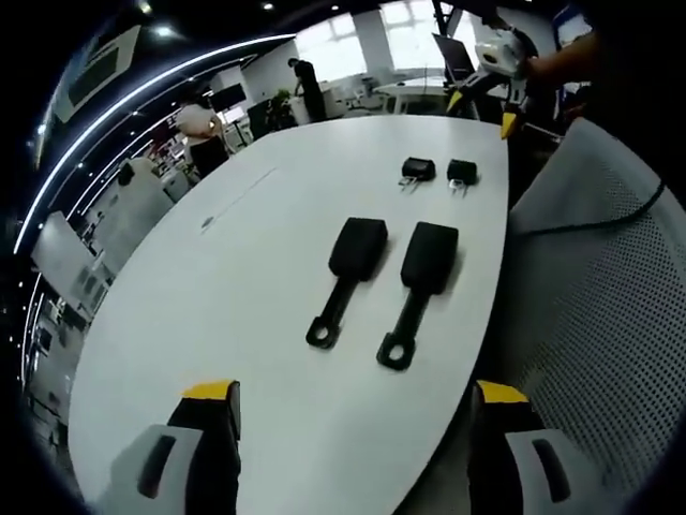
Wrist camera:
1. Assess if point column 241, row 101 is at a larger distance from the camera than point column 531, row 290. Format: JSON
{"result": true}
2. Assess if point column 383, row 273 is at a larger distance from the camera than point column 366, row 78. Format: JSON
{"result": false}
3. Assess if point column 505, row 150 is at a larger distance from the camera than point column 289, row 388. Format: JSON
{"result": true}
